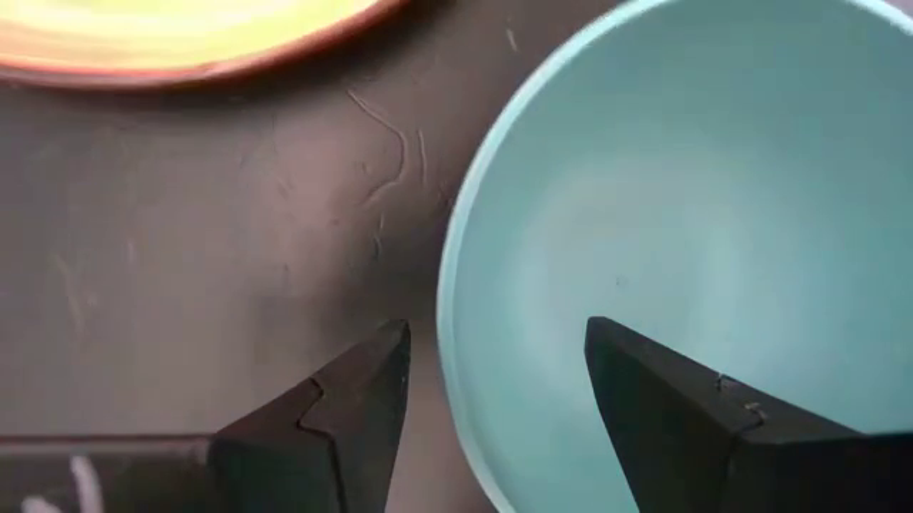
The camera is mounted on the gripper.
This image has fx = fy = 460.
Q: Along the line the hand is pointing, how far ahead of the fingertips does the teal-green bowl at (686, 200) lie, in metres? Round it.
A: 0.06 metres
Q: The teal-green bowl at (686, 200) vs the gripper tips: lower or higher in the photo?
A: higher
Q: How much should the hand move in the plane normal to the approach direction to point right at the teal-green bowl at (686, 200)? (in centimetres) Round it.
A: 7 centimetres right, 2 centimetres up
